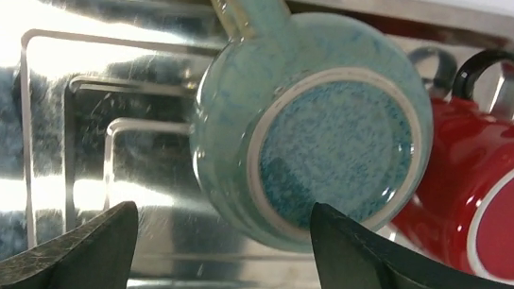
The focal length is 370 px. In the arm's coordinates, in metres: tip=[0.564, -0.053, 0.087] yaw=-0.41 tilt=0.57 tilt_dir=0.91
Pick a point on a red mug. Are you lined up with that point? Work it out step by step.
Red mug: pixel (473, 174)
Where the gripper would land: (223, 209)
Error right in the picture ≈ 0.112 m
Error up in the picture ≈ 0.010 m
Picture right, in the arm's axes = (cos(yaw), sin(yaw)) = (cos(-0.41), sin(-0.41)) = (0.917, -0.399)
Picture up, in the arm's axes = (-sin(yaw), cos(yaw)) = (0.399, 0.917)
Move = error right · picture right + error up · picture up = 0.112 · (0.917, -0.399) + 0.010 · (0.399, 0.917) = (0.107, -0.036) m
New position = tip + move = (0.564, -0.053) + (0.107, -0.036) = (0.671, -0.089) m
Distance to move = √(0.107² + (-0.036)²) = 0.113 m
Lined up (within 0.02 m)? 0.113 ≥ 0.02, so no
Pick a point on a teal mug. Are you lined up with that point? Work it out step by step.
Teal mug: pixel (313, 127)
Where the gripper would land: (223, 209)
Error right in the picture ≈ 0.032 m
Error up in the picture ≈ 0.034 m
Picture right, in the arm's axes = (cos(yaw), sin(yaw)) = (cos(-0.41), sin(-0.41)) = (0.917, -0.399)
Picture up, in the arm's axes = (-sin(yaw), cos(yaw)) = (0.399, 0.917)
Move = error right · picture right + error up · picture up = 0.032 · (0.917, -0.399) + 0.034 · (0.399, 0.917) = (0.043, 0.018) m
New position = tip + move = (0.564, -0.053) + (0.043, 0.018) = (0.607, -0.035) m
Distance to move = √(0.043² + 0.018²) = 0.047 m
Lined up (within 0.02 m)? 0.047 ≥ 0.02, so no
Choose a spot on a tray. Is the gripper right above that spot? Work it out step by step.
Tray: pixel (54, 79)
Where the gripper would land: (223, 209)
Error right in the picture ≈ -0.079 m
Error up in the picture ≈ 0.044 m
Picture right, in the arm's axes = (cos(yaw), sin(yaw)) = (cos(-0.41), sin(-0.41)) = (0.917, -0.399)
Picture up, in the arm's axes = (-sin(yaw), cos(yaw)) = (0.399, 0.917)
Move = error right · picture right + error up · picture up = -0.079 · (0.917, -0.399) + 0.044 · (0.399, 0.917) = (-0.055, 0.072) m
New position = tip + move = (0.564, -0.053) + (-0.055, 0.072) = (0.509, 0.019) m
Distance to move = √((-0.055)² + 0.072²) = 0.091 m
Lined up (within 0.02 m)? 0.091 ≥ 0.02, so no
